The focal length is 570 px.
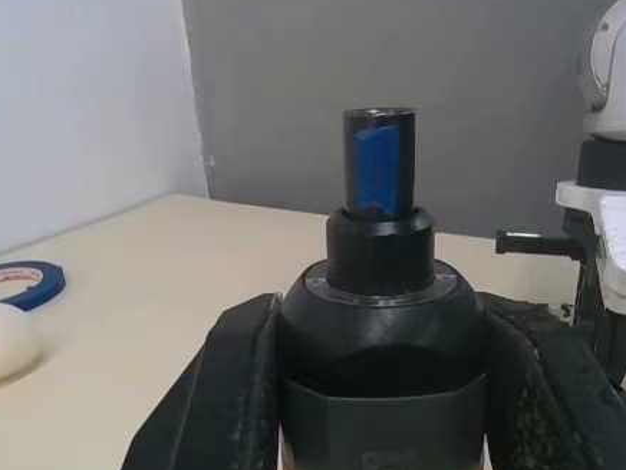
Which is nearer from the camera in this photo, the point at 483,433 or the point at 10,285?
the point at 483,433

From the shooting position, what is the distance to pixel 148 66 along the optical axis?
2.555 ft

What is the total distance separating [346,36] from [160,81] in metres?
0.273

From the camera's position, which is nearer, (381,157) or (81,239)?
(381,157)

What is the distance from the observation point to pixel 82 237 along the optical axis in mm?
664

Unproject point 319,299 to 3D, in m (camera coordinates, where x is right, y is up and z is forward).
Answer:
(0.001, -0.010, 0.083)

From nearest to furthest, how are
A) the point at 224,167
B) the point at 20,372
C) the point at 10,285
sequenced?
the point at 20,372
the point at 10,285
the point at 224,167

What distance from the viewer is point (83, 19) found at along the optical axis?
69.2cm

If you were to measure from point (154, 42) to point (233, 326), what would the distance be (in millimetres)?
779

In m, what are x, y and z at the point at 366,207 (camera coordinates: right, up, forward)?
(0.008, 0.004, 0.081)

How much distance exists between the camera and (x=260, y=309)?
0.293ft

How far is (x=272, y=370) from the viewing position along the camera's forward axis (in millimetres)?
81

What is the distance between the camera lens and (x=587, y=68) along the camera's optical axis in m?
0.246

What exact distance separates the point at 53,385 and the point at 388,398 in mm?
336

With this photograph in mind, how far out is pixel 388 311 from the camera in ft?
0.259

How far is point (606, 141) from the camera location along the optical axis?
0.252 meters

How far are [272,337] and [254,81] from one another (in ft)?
2.446

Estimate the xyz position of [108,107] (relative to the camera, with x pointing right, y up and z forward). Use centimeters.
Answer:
(-25.7, 16.1, 73.3)

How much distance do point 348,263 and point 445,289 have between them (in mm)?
15

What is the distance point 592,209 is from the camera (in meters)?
0.247

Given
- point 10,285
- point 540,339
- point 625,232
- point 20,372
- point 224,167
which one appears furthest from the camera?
point 224,167

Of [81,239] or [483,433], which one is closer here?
[483,433]

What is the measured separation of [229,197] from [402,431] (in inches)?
32.29
